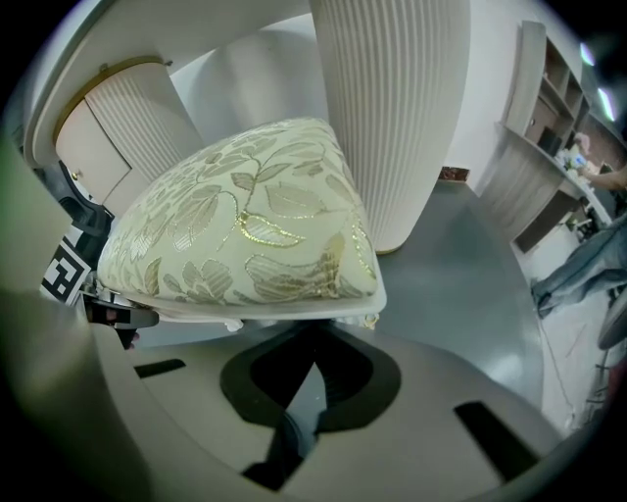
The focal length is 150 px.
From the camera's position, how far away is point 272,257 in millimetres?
66

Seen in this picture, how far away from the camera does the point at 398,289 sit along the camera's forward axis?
40.1cm

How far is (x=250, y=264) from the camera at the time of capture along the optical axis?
0.215ft

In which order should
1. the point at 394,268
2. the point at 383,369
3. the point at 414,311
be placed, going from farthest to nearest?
the point at 394,268
the point at 414,311
the point at 383,369

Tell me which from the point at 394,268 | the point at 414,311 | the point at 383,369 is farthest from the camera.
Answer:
the point at 394,268

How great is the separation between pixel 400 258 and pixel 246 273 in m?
0.502

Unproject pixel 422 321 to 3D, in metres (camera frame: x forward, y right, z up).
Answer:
(0.340, 0.307, -0.207)

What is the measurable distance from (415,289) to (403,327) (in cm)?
12.4

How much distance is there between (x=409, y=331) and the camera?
1.092ft

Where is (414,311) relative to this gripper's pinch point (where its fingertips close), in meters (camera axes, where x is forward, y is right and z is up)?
(0.253, 0.296, -0.129)

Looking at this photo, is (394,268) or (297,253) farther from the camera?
(394,268)

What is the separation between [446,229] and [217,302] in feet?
2.392

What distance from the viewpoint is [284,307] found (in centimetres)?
7.2

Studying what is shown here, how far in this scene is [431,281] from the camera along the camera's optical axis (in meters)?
0.393

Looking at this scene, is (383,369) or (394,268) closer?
(383,369)

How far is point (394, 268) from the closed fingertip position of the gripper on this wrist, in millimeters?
423

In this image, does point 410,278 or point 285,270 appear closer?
point 285,270

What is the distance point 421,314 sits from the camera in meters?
0.350

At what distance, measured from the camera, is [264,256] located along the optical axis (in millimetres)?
66

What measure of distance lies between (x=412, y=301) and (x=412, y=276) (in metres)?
0.080

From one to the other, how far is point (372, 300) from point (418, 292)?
0.437m

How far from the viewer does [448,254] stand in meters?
0.430

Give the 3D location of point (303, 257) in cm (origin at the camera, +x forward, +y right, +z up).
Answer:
(6.7, -0.5, -0.4)

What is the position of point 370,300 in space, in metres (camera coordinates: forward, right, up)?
(0.072, 0.030, -0.027)

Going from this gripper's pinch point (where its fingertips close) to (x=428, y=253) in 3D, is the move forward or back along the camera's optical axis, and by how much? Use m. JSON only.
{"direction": "forward", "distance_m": 0.340}

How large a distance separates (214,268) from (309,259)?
0.048 m

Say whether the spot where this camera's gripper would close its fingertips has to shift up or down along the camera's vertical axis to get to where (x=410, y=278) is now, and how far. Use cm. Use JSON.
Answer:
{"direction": "down", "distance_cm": 4.4}
